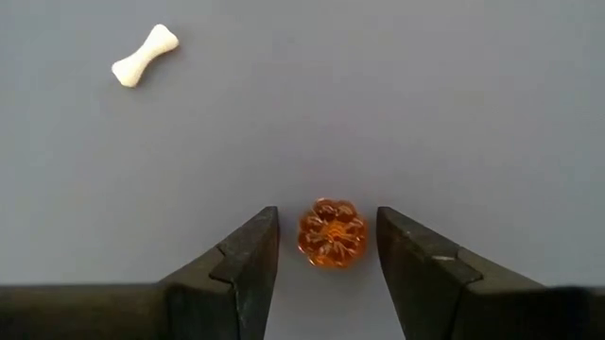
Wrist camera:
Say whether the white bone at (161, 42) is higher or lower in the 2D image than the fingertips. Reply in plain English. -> The white bone at (161, 42) is higher in the 2D image.
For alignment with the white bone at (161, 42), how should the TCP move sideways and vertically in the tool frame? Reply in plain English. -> Shift it 2.4 inches to the left and 2.3 inches up.
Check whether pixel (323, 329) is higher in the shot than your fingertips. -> No.
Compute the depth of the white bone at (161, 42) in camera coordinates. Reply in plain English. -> Roughly 4.2 inches.
